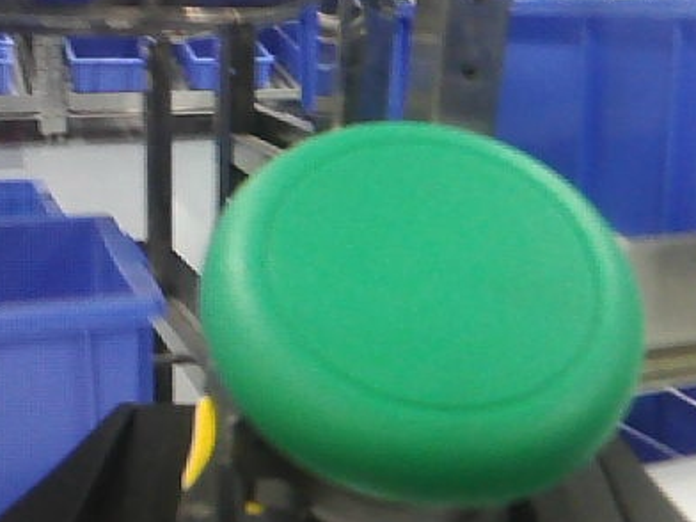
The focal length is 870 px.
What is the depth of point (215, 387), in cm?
7.9
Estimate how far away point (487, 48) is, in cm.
59.3
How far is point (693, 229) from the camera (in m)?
0.58
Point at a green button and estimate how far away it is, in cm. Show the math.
Pixel: (423, 316)
Opposite edges: (210, 256), (636, 373)
Size in the image = √((636 − 210)² + (373 − 256)²) = 442 px
Real size ≈ 4.0 cm
Depth = focal length × real size ÷ size in the image = 870 × 4.0 ÷ 442 = 7.9 cm
